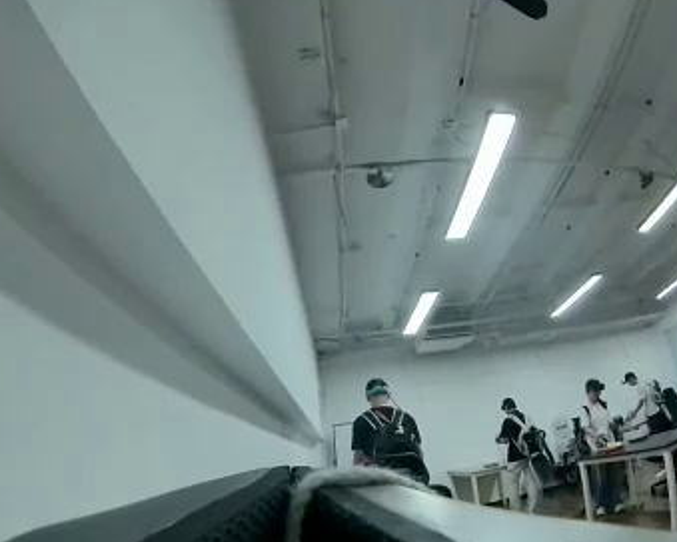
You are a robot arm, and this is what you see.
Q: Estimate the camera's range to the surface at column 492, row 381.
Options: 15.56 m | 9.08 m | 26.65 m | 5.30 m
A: 5.30 m
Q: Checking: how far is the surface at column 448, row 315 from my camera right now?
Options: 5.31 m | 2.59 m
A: 5.31 m
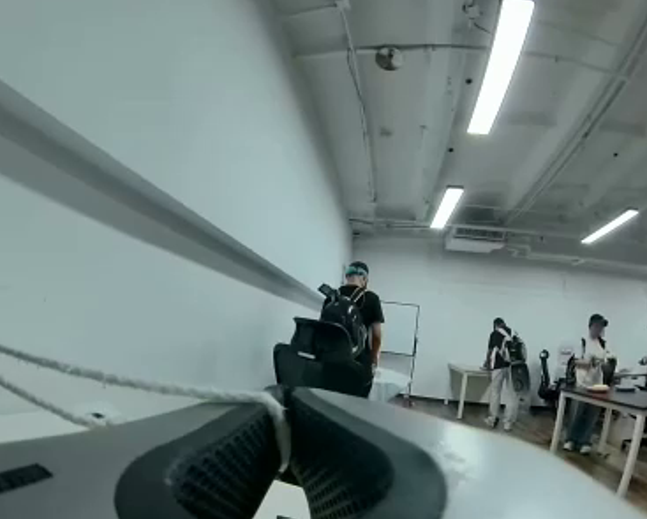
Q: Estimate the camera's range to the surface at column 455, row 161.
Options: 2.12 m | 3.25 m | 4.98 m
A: 3.25 m
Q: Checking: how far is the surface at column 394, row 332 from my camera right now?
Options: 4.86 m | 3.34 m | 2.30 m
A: 4.86 m
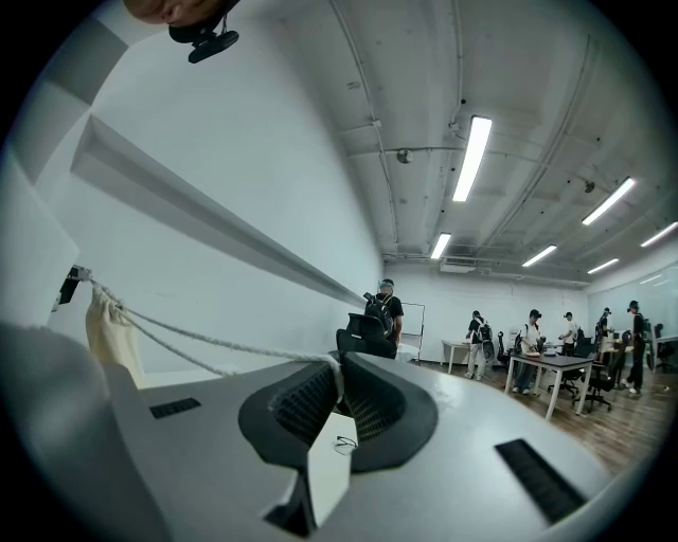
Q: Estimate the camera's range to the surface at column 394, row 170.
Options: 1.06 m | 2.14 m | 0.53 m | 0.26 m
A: 2.14 m
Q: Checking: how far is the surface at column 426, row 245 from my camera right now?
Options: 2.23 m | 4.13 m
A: 4.13 m
